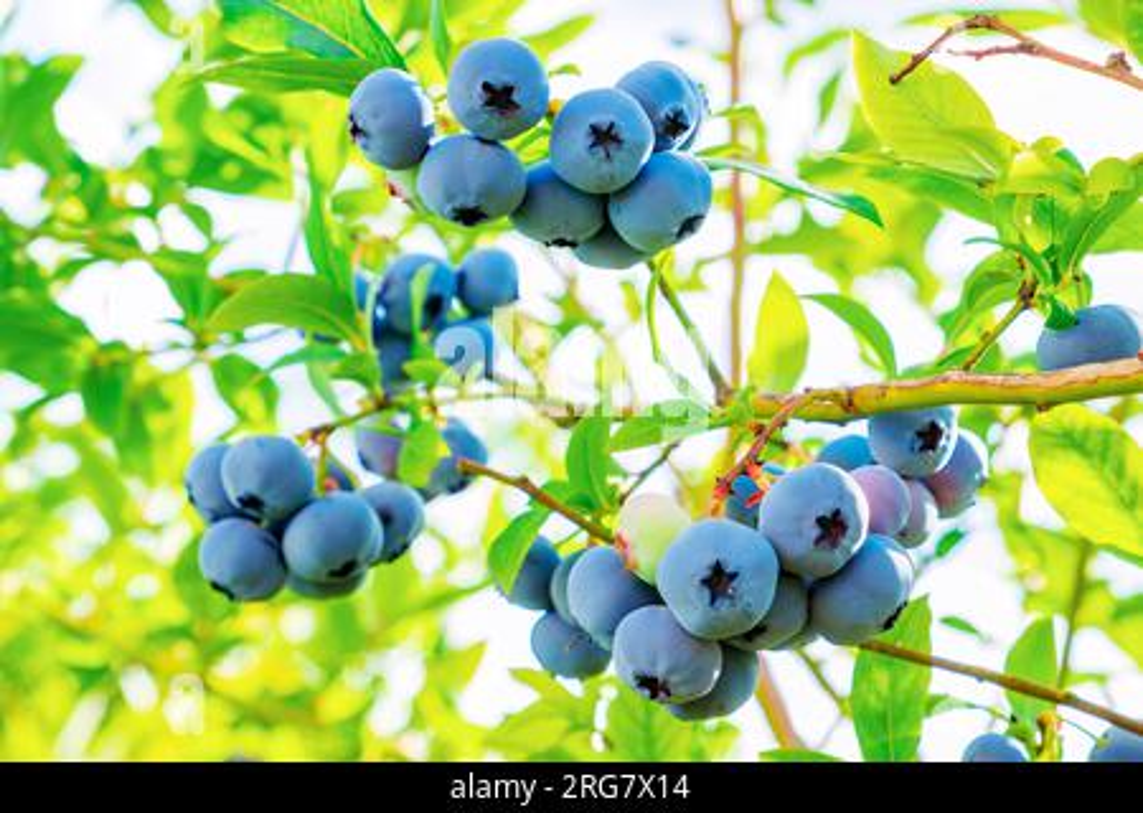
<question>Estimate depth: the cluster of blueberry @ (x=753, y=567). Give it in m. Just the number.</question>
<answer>0.318</answer>
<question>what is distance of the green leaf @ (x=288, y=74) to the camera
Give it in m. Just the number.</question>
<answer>0.359</answer>
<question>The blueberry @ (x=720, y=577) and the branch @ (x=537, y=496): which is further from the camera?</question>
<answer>branch</answer>
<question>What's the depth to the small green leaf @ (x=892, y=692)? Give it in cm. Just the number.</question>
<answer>39.3</answer>
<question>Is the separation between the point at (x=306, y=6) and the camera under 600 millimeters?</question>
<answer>yes</answer>
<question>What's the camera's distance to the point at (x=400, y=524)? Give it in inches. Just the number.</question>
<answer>16.7</answer>
